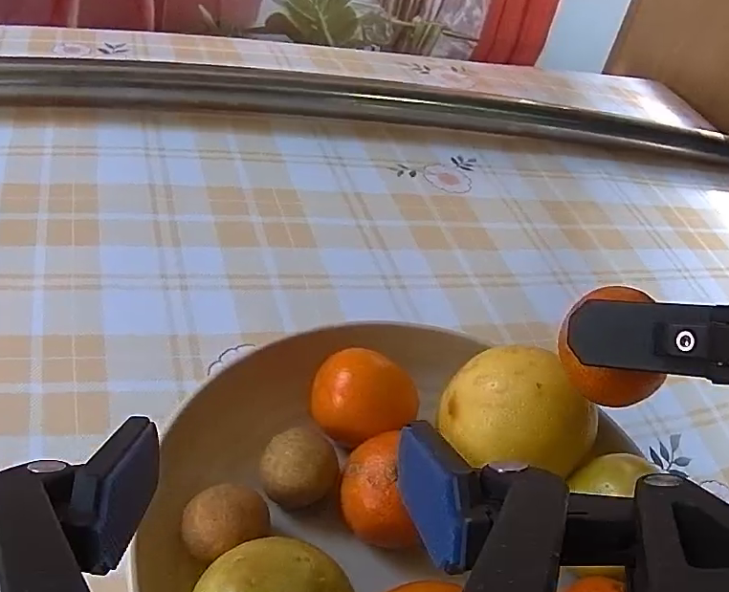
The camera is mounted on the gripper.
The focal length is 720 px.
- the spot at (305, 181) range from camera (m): 0.393
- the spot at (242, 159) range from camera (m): 0.394
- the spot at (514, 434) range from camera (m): 0.232
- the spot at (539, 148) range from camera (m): 0.504
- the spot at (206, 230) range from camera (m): 0.339
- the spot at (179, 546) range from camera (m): 0.201
